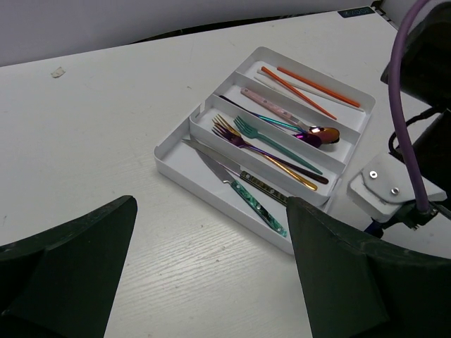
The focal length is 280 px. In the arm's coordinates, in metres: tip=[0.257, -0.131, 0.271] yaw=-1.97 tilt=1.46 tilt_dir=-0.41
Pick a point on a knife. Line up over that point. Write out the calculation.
Knife: pixel (215, 167)
Spot straight below the gripper: (198, 290)
Error right in the picture: about 0.017 m
Error up in the picture: about 0.192 m
Picture right, in the arm's axes = (cos(yaw), sin(yaw)) = (cos(-1.97), sin(-1.97)) = (-0.389, -0.921)
Picture up, in the arm's axes = (-sin(yaw), cos(yaw)) = (0.921, -0.389)
Move = error right * picture right + error up * picture up = 0.017 * (-0.389, -0.921) + 0.192 * (0.921, -0.389) = (0.170, -0.090) m
Target = tip + move = (0.257, -0.131) + (0.170, -0.090) = (0.427, -0.221) m
Distance to move = sqrt(0.170^2 + (-0.090)^2) = 0.192 m
Lined up to begin with (within 0.02 m)? 0.192 >= 0.02, so no
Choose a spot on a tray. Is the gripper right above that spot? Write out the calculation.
Tray: pixel (179, 162)
Spot straight below the gripper: (198, 290)
Error right in the picture: about -0.044 m
Error up in the picture: about 0.199 m
Picture right, in the arm's axes = (cos(yaw), sin(yaw)) = (cos(-1.97), sin(-1.97)) = (-0.389, -0.921)
Picture up, in the arm's axes = (-sin(yaw), cos(yaw)) = (0.921, -0.389)
Move = error right * picture right + error up * picture up = -0.044 * (-0.389, -0.921) + 0.199 * (0.921, -0.389) = (0.200, -0.037) m
Target = tip + move = (0.257, -0.131) + (0.200, -0.037) = (0.457, -0.168) m
Distance to move = sqrt(0.200^2 + (-0.037)^2) = 0.203 m
Lined up (within 0.02 m)? 0.203 >= 0.02, so no
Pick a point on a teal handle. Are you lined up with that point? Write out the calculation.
Teal handle: pixel (238, 188)
Spot straight below the gripper: (198, 290)
Error right in the picture: about 0.055 m
Error up in the picture: about 0.152 m
Picture right, in the arm's axes = (cos(yaw), sin(yaw)) = (cos(-1.97), sin(-1.97)) = (-0.389, -0.921)
Picture up, in the arm's axes = (-sin(yaw), cos(yaw)) = (0.921, -0.389)
Move = error right * picture right + error up * picture up = 0.055 * (-0.389, -0.921) + 0.152 * (0.921, -0.389) = (0.119, -0.110) m
Target = tip + move = (0.257, -0.131) + (0.119, -0.110) = (0.376, -0.241) m
Distance to move = sqrt(0.119^2 + (-0.110)^2) = 0.162 m
Lined up (within 0.02 m)? 0.162 >= 0.02, so no
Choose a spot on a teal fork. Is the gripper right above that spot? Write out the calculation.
Teal fork: pixel (246, 129)
Spot straight below the gripper: (198, 290)
Error right in the picture: about 0.073 m
Error up in the picture: about 0.273 m
Picture right, in the arm's axes = (cos(yaw), sin(yaw)) = (cos(-1.97), sin(-1.97)) = (-0.389, -0.921)
Picture up, in the arm's axes = (-sin(yaw), cos(yaw)) = (0.921, -0.389)
Move = error right * picture right + error up * picture up = 0.073 * (-0.389, -0.921) + 0.273 * (0.921, -0.389) = (0.223, -0.173) m
Target = tip + move = (0.257, -0.131) + (0.223, -0.173) = (0.480, -0.304) m
Distance to move = sqrt(0.223^2 + (-0.173)^2) = 0.282 m
Lined up (within 0.02 m)? 0.282 >= 0.02, so no
